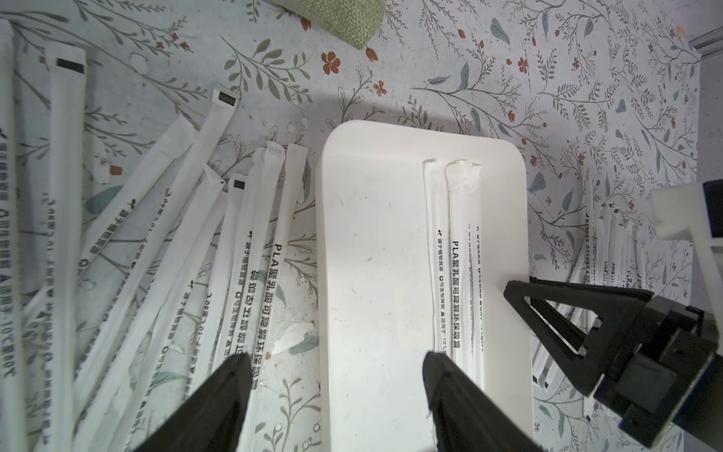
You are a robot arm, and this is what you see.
**Question:** Along the gripper's axis, how far is the floral-print table cover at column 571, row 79 ahead of the jaws (cm)? Answer in JSON.
**Answer:** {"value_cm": 29.5}

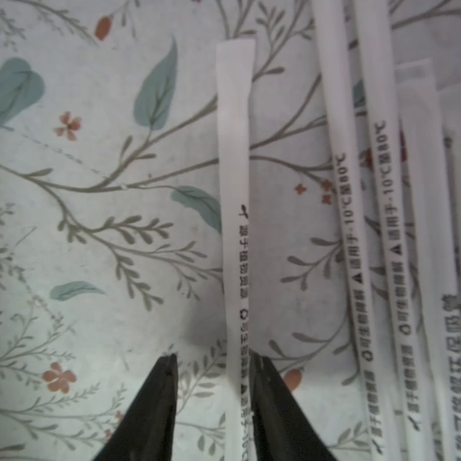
**Question:** Along the gripper's axis, how far is the floral-print table cover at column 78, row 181 ahead of the jaws (cm)? Answer in JSON.
**Answer:** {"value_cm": 4.1}

